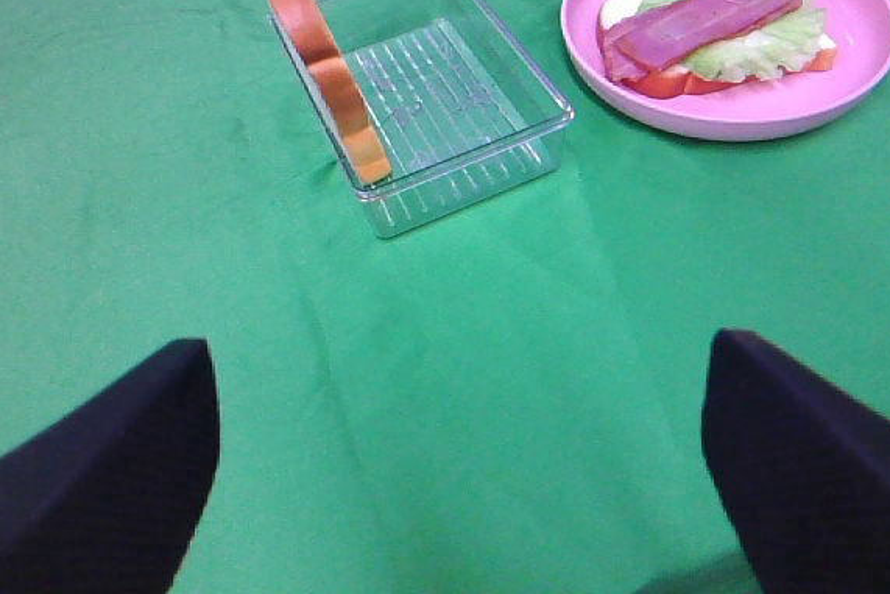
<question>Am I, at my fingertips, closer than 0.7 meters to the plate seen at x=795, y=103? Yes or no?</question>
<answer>yes</answer>
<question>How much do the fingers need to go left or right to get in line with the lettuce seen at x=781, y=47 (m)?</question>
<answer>0.209 meters to the right</answer>
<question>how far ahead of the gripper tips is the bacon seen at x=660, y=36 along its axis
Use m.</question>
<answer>0.386 meters</answer>
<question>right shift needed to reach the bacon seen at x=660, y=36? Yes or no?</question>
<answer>yes</answer>
